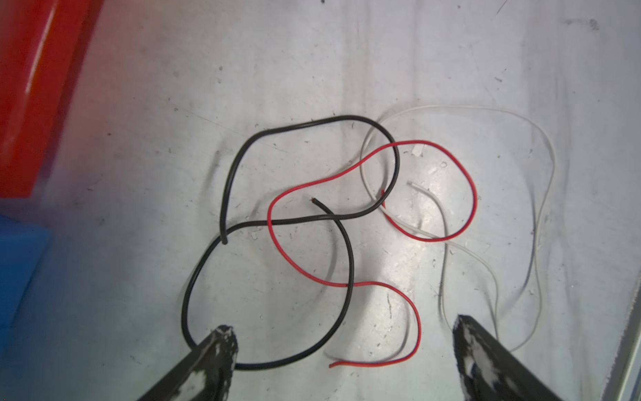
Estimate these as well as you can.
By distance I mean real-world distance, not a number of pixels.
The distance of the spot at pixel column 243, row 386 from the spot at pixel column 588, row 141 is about 0.258 meters.
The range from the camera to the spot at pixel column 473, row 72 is 0.137 meters.
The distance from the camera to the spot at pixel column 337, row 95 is 0.130 meters.
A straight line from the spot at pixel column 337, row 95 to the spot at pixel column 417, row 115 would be 0.048 meters long.
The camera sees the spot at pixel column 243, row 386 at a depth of 0.130 meters.
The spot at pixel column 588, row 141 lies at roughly 0.145 meters from the camera.
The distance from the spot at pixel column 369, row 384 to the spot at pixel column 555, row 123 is 0.193 meters.
